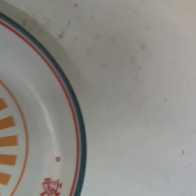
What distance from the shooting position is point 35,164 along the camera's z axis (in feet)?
0.515

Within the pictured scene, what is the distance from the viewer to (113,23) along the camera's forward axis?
0.175 metres

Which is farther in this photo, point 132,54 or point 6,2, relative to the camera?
point 132,54

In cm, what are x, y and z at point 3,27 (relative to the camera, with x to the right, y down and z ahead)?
(-5.7, -4.1, 14.6)

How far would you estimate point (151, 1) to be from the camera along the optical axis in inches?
7.21

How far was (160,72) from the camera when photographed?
0.184m

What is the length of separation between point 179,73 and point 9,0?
143 mm

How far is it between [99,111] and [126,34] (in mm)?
63

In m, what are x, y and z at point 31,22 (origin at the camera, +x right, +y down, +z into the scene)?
(-0.045, -0.049, 0.160)

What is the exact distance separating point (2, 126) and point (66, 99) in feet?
0.141

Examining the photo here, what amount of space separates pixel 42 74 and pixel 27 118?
0.029m

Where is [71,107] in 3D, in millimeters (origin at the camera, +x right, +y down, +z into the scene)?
(-17, 6, 153)

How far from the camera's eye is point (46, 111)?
0.157m

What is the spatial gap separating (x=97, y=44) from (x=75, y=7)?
0.030m

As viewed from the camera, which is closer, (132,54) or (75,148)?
(75,148)

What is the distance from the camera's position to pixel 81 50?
0.168 meters

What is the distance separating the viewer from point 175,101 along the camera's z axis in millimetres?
187

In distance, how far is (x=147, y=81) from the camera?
0.595 ft

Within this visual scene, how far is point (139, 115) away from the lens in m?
0.178

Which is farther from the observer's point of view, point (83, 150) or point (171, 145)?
point (171, 145)
